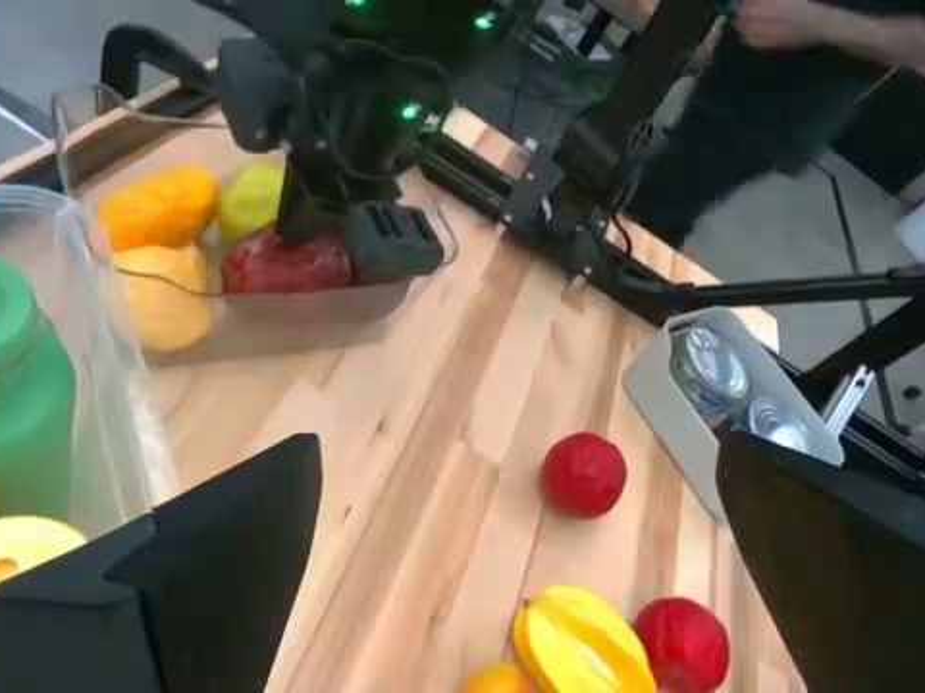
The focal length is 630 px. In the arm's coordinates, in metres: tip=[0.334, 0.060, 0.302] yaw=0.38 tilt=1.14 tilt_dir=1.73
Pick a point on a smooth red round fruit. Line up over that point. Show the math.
Smooth red round fruit: at (586, 468)
Going straight down, the gripper lands: below the image
Offset right in the image: about 0.206 m
Offset up in the image: about 0.199 m
Image right, in the arm's axes = (cos(yaw), sin(yaw)) = (cos(0.38), sin(0.38)) = (0.929, 0.371)
Image up, in the arm's axes = (-sin(yaw), cos(yaw)) = (-0.371, 0.929)
Move = offset right * image right + offset up * image up = 0.206 * (0.929, 0.371) + 0.199 * (-0.371, 0.929) = (0.118, 0.261) m
Target = tip + move = (0.334, 0.060) + (0.118, 0.261) = (0.452, 0.321) m
Length of the move = sqrt(0.118^2 + 0.261^2) = 0.286 m
Lined up before moving (within 0.02 m)? 0.286 >= 0.02, so no
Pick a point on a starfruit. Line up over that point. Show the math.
Starfruit: at (577, 643)
Going straight down, the gripper lands: below the image
Offset right in the image: about 0.188 m
Offset up in the image: about 0.070 m
Image right, in the arm's axes = (cos(yaw), sin(yaw)) = (cos(0.38), sin(0.38)) = (0.929, 0.371)
Image up, in the arm's axes = (-sin(yaw), cos(yaw)) = (-0.371, 0.929)
Move = offset right * image right + offset up * image up = 0.188 * (0.929, 0.371) + 0.070 * (-0.371, 0.929) = (0.149, 0.135) m
Target = tip + move = (0.334, 0.060) + (0.149, 0.135) = (0.483, 0.195) m
Length of the move = sqrt(0.149^2 + 0.135^2) = 0.201 m
Lined up before moving (within 0.02 m)? 0.201 >= 0.02, so no
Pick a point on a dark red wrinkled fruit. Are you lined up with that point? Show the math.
Dark red wrinkled fruit: at (264, 268)
Going straight down, the gripper lands: below the image
Offset right in the image: about -0.061 m
Offset up in the image: about 0.285 m
Image right, in the arm's axes = (cos(yaw), sin(yaw)) = (cos(0.38), sin(0.38)) = (0.929, 0.371)
Image up, in the arm's axes = (-sin(yaw), cos(yaw)) = (-0.371, 0.929)
Move = offset right * image right + offset up * image up = -0.061 * (0.929, 0.371) + 0.285 * (-0.371, 0.929) = (-0.162, 0.242) m
Target = tip + move = (0.334, 0.060) + (-0.162, 0.242) = (0.172, 0.302) m
Length of the move = sqrt((-0.162)^2 + 0.242^2) = 0.291 m
Lined up (within 0.02 m)? 0.291 >= 0.02, so no
